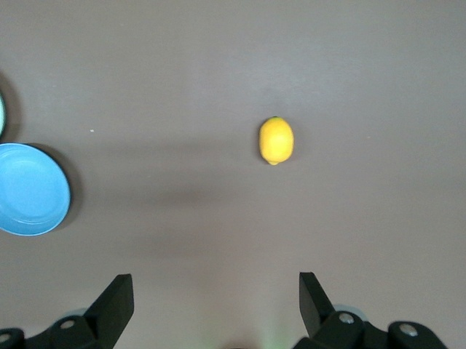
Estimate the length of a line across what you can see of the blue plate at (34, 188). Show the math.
Real size ≈ 18.6 cm
Opposite edges: (35, 148), (35, 235)
Apparent size = 235 - 148 = 87 px
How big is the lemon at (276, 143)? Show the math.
Real size ≈ 8.9 cm
Opposite edges: (276, 116), (276, 163)
Apparent size = 163 - 116 = 47 px
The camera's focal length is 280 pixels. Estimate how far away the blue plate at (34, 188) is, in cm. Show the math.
Distance = focal length * real size / apparent size = 280 * 18.6 / 87 = 59.9 cm
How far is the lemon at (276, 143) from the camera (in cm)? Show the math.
Distance = focal length * real size / apparent size = 280 * 8.9 / 47 = 53.0 cm
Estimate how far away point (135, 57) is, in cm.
53.2
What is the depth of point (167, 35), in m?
0.523
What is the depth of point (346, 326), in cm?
10.0
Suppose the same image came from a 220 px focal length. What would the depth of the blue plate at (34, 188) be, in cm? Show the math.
Distance = focal length * real size / apparent size = 220 * 18.6 / 87 = 47.0 cm
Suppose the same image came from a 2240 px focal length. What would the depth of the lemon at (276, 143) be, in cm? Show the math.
Distance = focal length * real size / apparent size = 2240 * 8.9 / 47 = 424.2 cm
